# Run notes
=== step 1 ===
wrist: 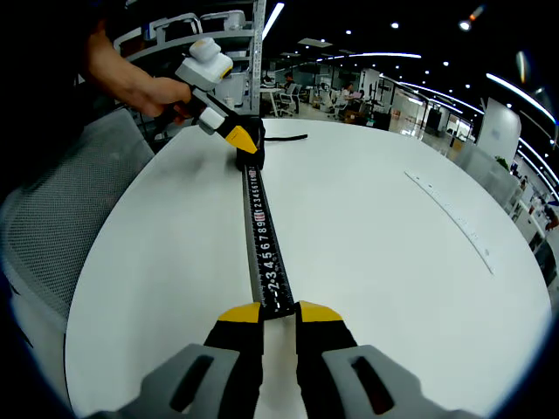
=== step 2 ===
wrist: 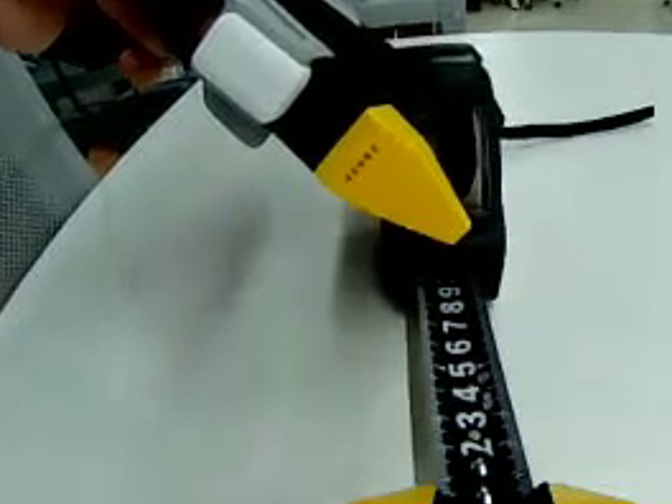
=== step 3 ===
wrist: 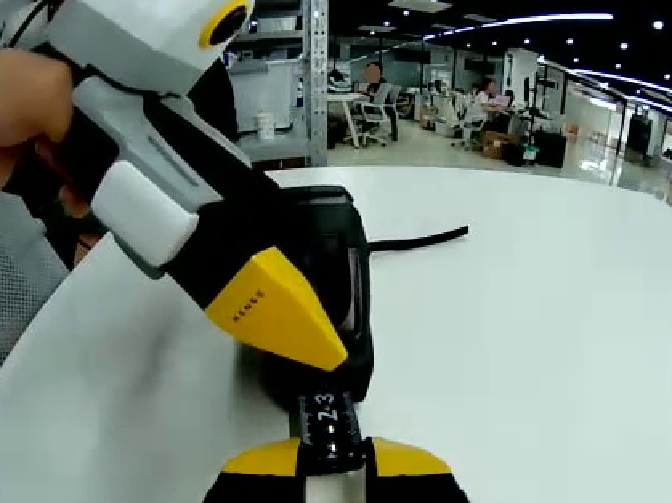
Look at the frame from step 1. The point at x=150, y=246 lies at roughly 16.5cm from the camera.
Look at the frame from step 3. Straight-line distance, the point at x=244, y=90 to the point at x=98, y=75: 108.3cm.
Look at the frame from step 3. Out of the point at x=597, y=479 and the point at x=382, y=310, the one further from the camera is the point at x=382, y=310.
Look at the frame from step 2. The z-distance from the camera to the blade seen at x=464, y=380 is 14.7cm.
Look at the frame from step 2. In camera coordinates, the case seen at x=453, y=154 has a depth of 17.5cm.
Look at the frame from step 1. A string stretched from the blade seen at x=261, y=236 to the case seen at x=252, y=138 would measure 16.9cm.
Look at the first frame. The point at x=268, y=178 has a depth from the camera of 27.9cm.
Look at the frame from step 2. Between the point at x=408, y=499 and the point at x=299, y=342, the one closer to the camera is the point at x=408, y=499.
